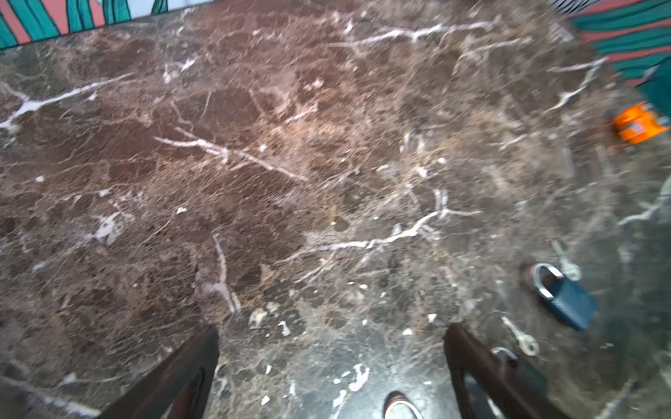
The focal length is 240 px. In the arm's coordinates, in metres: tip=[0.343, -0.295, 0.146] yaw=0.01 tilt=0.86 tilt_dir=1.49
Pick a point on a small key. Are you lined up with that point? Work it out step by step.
Small key: pixel (569, 269)
Spot straight below the gripper: (310, 319)
Error right in the picture ≈ 0.278 m
Error up in the picture ≈ 0.041 m
Picture right, in the arm's axes = (cos(yaw), sin(yaw)) = (cos(0.01), sin(0.01)) = (1.000, 0.010)
Picture up, in the arm's axes = (-sin(yaw), cos(yaw)) = (-0.010, 1.000)
Move = error right × picture right + error up × picture up = 0.278 × (1.000, 0.010) + 0.041 × (-0.010, 1.000) = (0.278, 0.044) m
Goal = tip + move = (0.343, -0.295) + (0.278, 0.044) = (0.621, -0.251) m
Distance to move = √(0.278² + 0.044²) = 0.281 m
Lined up (within 0.02 m)? 0.281 ≥ 0.02, so no
